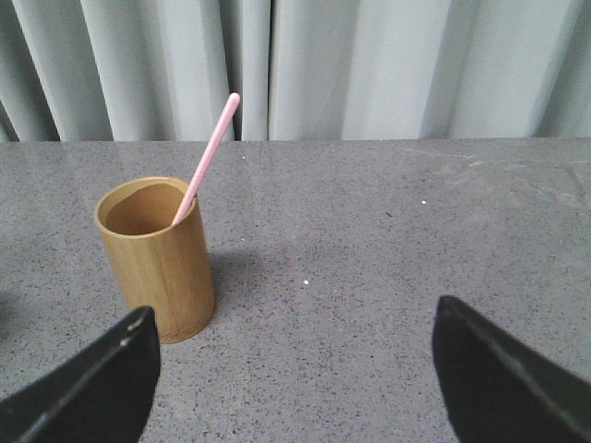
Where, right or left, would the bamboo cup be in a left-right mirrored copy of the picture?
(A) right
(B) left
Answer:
(A)
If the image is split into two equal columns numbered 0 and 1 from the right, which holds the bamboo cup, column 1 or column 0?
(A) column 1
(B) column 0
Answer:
(A)
